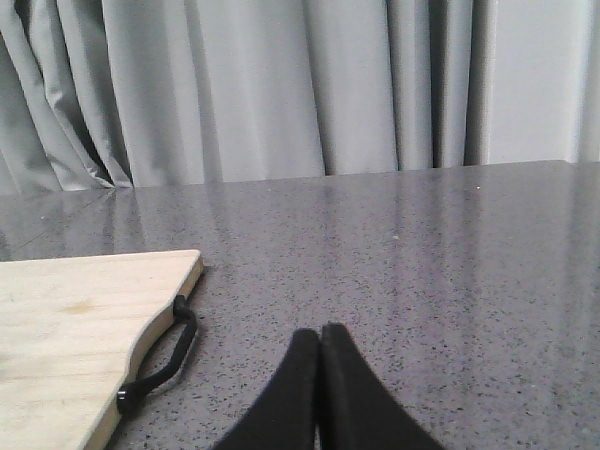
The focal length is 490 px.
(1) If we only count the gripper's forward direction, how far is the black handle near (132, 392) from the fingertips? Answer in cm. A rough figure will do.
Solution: That'd be 12 cm.
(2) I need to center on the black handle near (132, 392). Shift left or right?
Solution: Hmm, left.
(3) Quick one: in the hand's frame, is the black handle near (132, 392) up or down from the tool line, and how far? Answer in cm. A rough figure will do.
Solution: Move 10 cm down.
